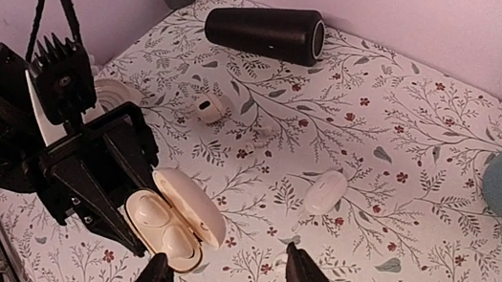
<question>At the same range, which of the closed white case at [327, 191] or the black cylinder at [268, 33] would return fewer points to a depth camera?</question>
<answer>the closed white case</answer>
<question>If a short strip of tape had to go all the way around its width, which is it more likely to reach around, the closed white case at [327, 191] or the black cylinder at [268, 33]?</question>
<answer>the closed white case</answer>
